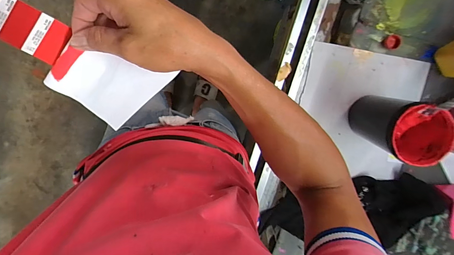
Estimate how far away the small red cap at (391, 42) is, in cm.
58.2
